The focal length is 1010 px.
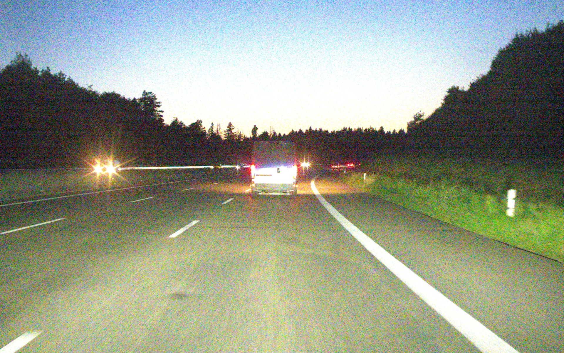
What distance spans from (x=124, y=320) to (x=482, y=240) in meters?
12.8

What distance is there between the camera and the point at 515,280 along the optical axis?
14055 millimetres

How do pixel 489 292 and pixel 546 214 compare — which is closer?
pixel 489 292

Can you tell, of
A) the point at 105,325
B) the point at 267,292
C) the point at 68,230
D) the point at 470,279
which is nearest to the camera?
the point at 105,325

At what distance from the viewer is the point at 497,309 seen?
11107mm

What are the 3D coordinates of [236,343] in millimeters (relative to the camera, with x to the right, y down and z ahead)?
(-382, 1466, 8742)

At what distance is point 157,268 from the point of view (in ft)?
49.0

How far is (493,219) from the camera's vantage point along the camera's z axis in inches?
932

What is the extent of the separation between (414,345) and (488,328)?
4.35 ft

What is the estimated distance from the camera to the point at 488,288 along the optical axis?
13.1 meters

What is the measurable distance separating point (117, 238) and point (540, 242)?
27.7 ft

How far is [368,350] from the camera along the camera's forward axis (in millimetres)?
8470

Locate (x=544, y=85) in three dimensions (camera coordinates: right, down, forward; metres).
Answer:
(17.28, -5.68, 65.71)

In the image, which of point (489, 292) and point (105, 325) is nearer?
point (105, 325)

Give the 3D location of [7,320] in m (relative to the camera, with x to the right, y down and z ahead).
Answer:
(-2.66, 1.43, 9.82)

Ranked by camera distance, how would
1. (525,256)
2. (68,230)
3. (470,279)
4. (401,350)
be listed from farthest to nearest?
1. (68,230)
2. (525,256)
3. (470,279)
4. (401,350)

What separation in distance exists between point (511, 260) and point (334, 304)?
21.5ft

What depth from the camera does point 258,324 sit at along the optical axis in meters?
9.83

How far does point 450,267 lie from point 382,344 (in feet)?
23.3

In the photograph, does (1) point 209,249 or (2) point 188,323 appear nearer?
(2) point 188,323

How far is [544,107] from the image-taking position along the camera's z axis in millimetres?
58820

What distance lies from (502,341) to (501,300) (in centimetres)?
291

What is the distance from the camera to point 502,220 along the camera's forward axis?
22824 millimetres
